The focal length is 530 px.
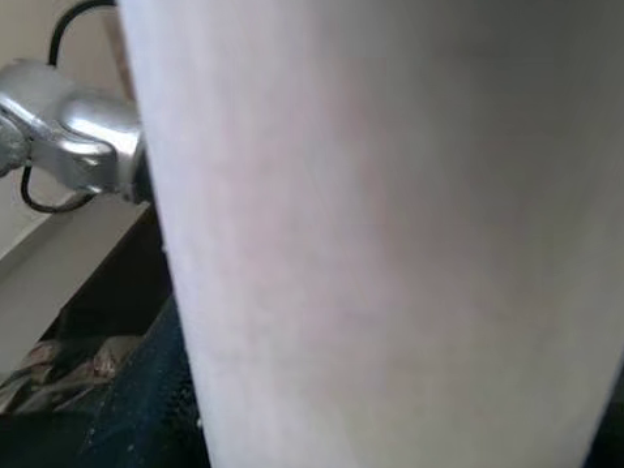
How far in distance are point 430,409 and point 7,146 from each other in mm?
345

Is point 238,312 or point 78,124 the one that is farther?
point 78,124

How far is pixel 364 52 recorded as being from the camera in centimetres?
4.1

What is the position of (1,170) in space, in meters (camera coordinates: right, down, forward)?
(-0.204, -0.042, 0.341)

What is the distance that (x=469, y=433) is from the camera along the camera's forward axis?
5.9 centimetres

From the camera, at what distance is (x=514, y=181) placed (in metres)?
0.05

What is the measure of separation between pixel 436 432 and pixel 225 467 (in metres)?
0.03

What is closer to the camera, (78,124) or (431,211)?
(431,211)

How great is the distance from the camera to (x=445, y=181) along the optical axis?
46 mm

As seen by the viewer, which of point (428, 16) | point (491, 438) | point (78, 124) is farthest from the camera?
point (78, 124)

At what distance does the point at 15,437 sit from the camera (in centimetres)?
30.7

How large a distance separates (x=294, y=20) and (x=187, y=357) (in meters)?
0.04

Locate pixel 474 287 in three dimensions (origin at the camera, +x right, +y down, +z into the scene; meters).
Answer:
(0.015, 0.005, 0.050)

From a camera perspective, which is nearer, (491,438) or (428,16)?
(428,16)

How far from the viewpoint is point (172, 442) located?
6.2 cm

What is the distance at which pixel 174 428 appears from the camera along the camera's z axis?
0.06 metres

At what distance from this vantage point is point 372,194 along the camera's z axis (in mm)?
46

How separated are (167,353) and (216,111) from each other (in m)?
0.04

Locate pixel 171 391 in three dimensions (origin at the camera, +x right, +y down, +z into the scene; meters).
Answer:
(-0.017, 0.019, 0.065)

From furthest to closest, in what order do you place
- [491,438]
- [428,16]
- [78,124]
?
[78,124]
[491,438]
[428,16]

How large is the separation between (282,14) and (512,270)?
0.100ft

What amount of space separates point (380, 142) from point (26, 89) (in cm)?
34.1

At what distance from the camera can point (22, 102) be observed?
0.32 meters
